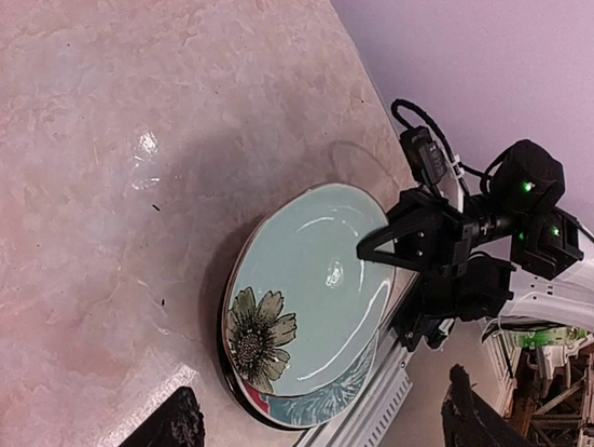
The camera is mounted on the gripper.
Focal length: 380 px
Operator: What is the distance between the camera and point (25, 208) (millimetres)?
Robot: 244 mm
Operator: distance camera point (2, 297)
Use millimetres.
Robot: 222 mm
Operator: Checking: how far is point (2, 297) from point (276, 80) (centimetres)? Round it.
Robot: 38 cm
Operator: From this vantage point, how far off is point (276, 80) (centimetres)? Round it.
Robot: 45 cm
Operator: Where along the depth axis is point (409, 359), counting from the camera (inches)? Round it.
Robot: 22 in
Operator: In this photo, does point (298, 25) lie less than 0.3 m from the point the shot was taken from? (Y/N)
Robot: N
